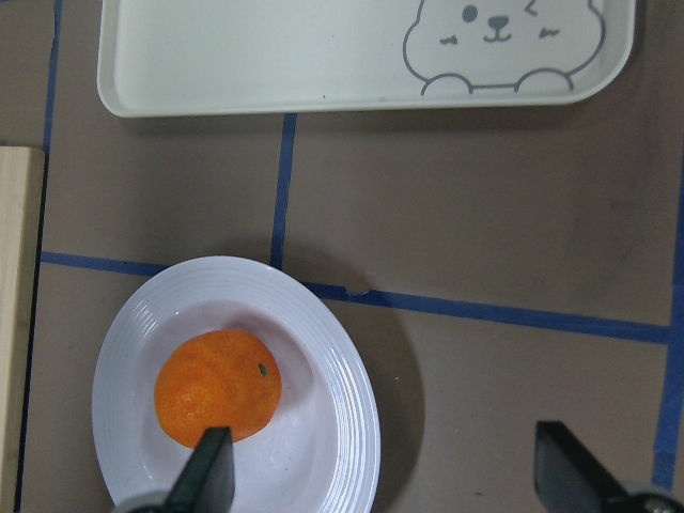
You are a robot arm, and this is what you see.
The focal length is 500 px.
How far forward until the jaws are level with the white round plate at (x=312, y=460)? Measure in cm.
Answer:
15.5 centimetres
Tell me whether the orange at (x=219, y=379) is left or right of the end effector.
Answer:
left
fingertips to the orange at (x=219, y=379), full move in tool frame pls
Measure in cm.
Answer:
left: 8.4 centimetres / down: 2.8 centimetres / forward: 12.5 centimetres
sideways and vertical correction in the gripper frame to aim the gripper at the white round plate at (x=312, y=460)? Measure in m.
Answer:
left: 0.033 metres / down: 0.093 metres
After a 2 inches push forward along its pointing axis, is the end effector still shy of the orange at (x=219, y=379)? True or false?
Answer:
true
